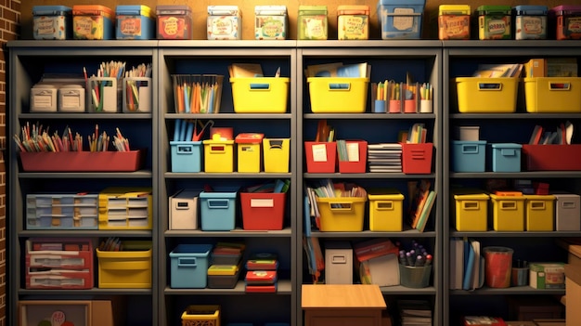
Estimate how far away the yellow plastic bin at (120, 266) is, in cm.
374.0
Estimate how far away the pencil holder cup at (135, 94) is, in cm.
369.9
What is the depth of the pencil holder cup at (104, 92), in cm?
370.3
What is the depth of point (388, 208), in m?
3.723
